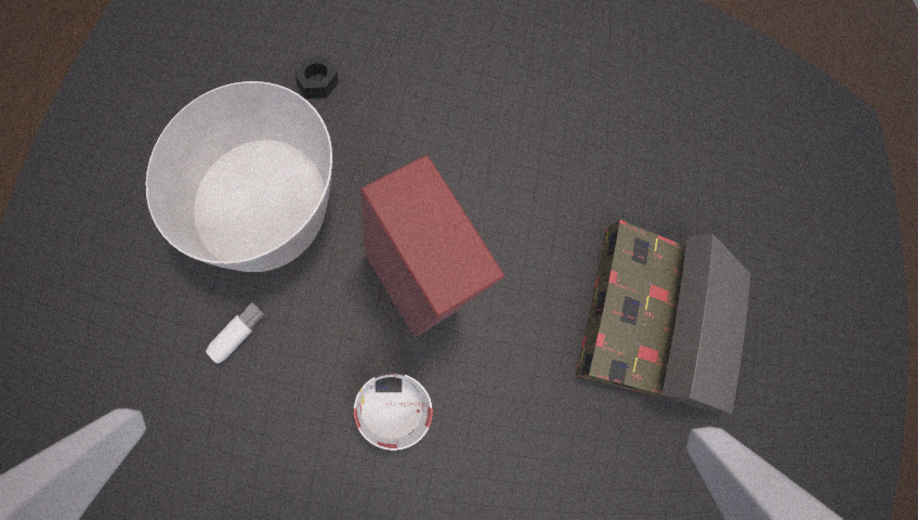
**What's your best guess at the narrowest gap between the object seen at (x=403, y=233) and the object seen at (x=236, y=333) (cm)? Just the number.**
8.9

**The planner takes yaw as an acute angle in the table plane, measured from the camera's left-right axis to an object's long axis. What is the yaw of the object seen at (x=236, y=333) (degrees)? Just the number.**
48

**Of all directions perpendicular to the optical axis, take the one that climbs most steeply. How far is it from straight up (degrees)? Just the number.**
73

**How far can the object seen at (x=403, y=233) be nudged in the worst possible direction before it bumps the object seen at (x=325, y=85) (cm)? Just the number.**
13.9

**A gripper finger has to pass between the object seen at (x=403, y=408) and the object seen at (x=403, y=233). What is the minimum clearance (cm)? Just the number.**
2.9

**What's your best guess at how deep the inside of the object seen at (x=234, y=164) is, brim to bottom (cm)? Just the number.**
7.0

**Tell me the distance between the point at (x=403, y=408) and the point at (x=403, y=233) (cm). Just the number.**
15.8

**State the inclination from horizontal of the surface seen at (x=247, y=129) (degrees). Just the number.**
81

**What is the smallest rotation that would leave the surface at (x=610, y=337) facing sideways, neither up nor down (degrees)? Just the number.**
90

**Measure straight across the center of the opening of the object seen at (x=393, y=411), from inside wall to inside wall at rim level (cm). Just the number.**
5.0

